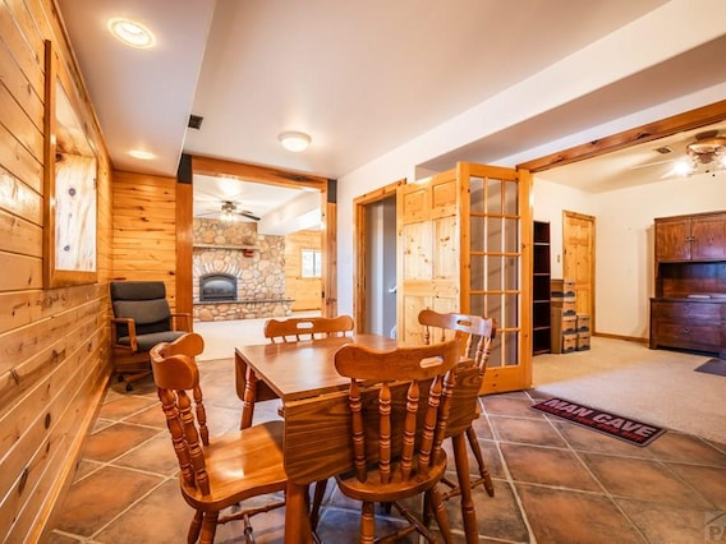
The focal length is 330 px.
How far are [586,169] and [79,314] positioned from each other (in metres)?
5.70

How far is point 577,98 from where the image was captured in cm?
226

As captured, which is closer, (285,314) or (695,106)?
(695,106)

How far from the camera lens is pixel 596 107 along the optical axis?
7.84 ft

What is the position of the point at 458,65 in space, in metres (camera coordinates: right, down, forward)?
(0.65, -1.43, 2.32)

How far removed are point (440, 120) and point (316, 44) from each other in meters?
1.48

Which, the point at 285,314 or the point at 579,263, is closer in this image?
the point at 579,263

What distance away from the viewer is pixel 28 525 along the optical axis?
116 centimetres

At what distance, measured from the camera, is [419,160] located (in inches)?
138

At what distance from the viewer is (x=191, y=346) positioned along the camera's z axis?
1237mm

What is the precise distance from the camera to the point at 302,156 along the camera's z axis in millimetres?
3952

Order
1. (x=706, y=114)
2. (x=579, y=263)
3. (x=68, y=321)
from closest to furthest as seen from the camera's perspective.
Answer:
(x=68, y=321) → (x=706, y=114) → (x=579, y=263)

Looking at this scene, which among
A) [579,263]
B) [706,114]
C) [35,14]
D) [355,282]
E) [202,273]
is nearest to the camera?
[35,14]

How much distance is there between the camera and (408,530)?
1.19 metres

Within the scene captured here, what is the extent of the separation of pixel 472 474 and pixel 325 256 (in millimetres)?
3474

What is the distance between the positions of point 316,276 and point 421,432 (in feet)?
30.3

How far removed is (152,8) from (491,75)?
2149 mm

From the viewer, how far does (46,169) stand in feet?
4.26

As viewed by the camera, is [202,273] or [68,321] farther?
[202,273]

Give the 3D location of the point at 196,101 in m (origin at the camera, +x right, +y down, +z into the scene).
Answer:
(-1.40, -1.42, 2.68)

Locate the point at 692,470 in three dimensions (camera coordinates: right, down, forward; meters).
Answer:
(1.80, 1.09, 1.91)

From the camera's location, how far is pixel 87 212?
2.41 metres

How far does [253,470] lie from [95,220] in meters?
2.52
